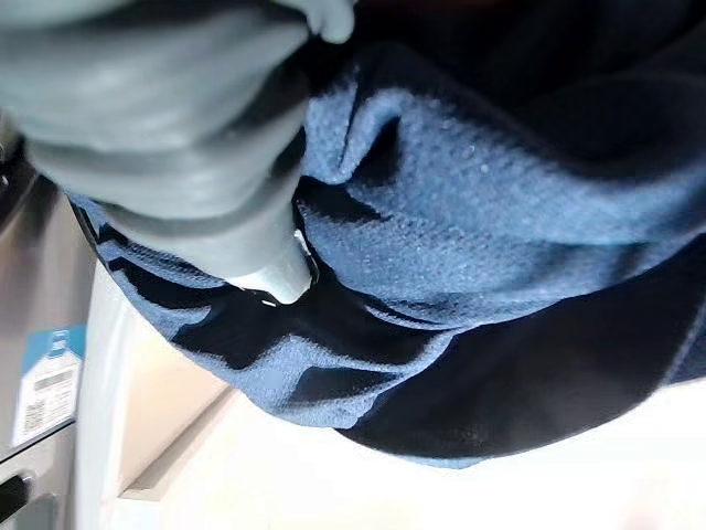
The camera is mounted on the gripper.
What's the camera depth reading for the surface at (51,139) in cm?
about 6.5 cm
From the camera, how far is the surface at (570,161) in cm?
about 7.6 cm
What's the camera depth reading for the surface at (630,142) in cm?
about 8.5 cm
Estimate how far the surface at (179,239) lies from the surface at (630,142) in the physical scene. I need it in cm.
about 11.2 cm
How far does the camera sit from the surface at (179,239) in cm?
about 8.4 cm
